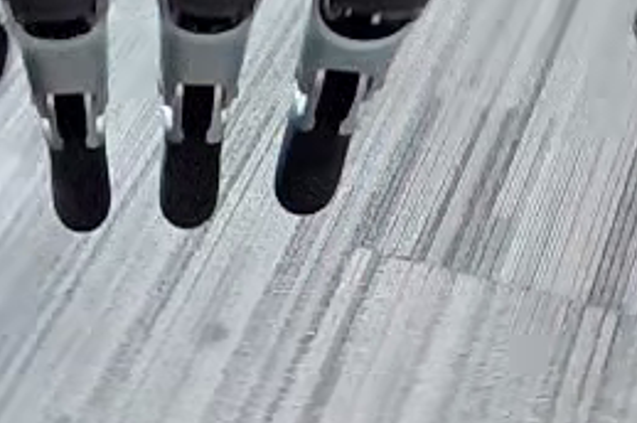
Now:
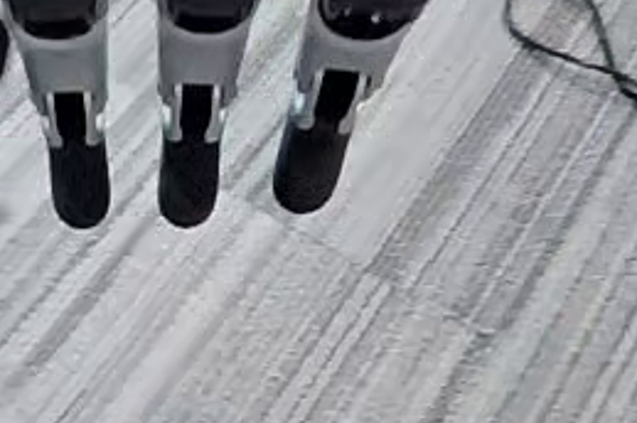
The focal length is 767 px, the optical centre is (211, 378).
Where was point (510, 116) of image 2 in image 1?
on the gripper
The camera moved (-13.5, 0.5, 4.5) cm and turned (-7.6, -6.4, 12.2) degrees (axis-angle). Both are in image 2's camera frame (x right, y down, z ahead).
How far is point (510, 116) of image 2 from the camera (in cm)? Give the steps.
In image 1: it moves with the camera, so can't triangulate
Depth: about 6.7 cm
